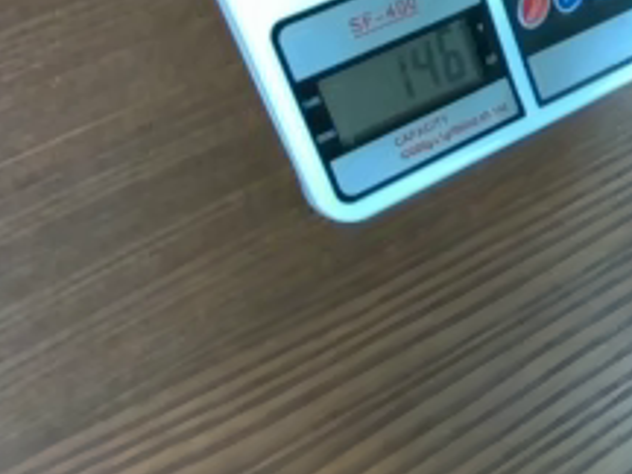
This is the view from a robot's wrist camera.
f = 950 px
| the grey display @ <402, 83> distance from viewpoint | 27.8cm |
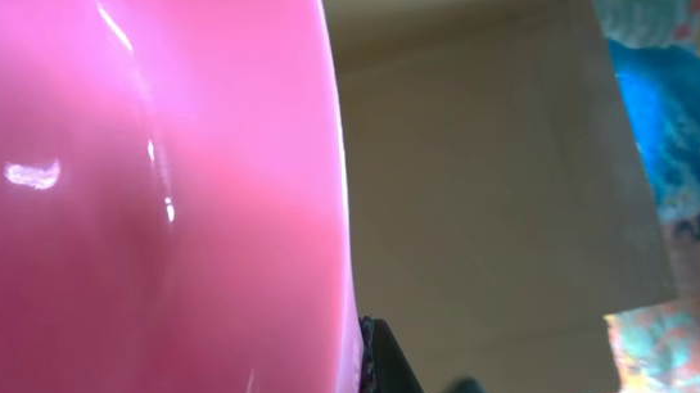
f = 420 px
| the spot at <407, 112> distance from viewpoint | 88.7cm |
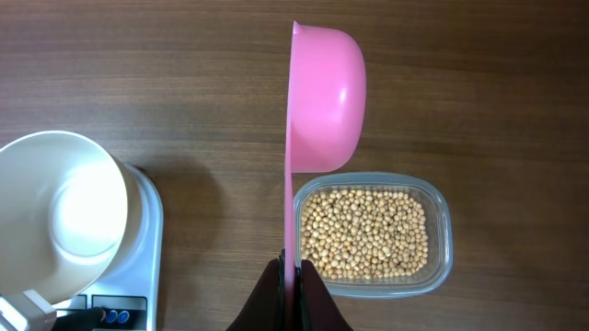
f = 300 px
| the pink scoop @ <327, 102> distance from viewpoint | 11.8cm |
